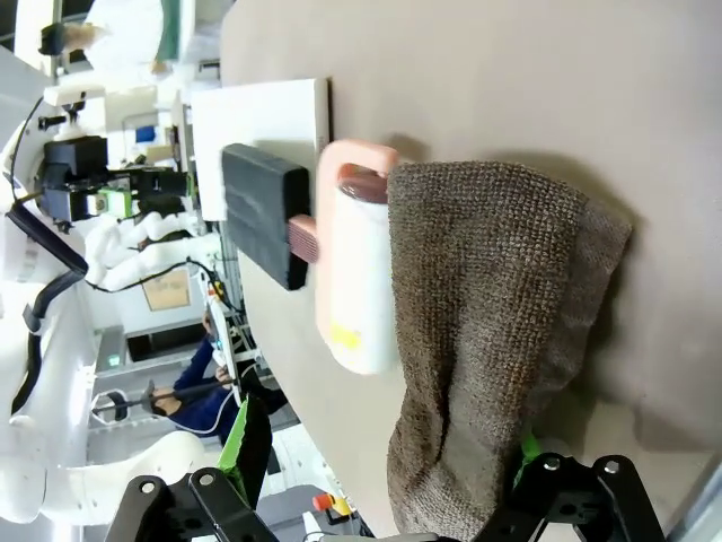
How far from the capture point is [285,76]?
347 millimetres

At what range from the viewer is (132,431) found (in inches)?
150.51

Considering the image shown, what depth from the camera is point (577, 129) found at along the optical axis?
116 mm

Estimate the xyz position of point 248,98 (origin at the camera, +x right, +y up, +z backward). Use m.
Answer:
(-0.083, 0.134, -0.279)

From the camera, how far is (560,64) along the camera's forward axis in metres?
0.114

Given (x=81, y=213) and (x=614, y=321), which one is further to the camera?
(x=81, y=213)

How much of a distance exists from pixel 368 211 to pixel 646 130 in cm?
12.3

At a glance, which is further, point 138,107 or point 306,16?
point 138,107

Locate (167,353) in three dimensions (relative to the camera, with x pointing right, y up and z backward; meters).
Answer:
(-2.643, -1.019, -5.150)

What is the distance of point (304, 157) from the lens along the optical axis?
0.932 feet

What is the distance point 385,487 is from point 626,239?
29.5cm

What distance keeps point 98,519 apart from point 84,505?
1.49 inches

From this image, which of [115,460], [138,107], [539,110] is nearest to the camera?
[539,110]

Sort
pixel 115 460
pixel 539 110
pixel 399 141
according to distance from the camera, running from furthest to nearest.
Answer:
pixel 115 460 > pixel 399 141 > pixel 539 110

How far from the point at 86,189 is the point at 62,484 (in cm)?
58.0

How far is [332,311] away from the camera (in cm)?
23.1

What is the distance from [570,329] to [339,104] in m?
0.218

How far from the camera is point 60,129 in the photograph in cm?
33.3

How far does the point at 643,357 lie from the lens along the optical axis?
0.108 meters

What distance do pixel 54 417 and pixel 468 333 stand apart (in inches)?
170.47

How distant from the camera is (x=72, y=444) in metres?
3.155

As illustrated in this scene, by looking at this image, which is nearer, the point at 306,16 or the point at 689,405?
the point at 689,405

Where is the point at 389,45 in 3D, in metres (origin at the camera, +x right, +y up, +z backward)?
(0.015, 0.125, -0.197)
